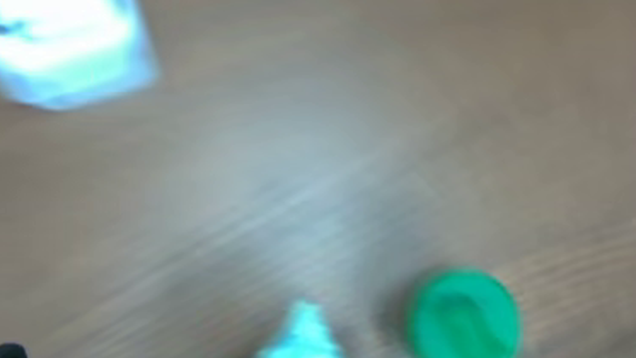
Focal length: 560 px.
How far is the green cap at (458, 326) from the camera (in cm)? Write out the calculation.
Actual size ≈ 6.8 cm
Edge pixels: (408, 326), (519, 326)
Size in pixels = 519 - 408 = 111 px
Depth = focal length * actual size / size in pixels = 560 * 6.8 / 111 = 34.3 cm
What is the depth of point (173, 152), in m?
0.423
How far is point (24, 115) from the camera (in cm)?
42.0
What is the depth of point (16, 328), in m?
0.387
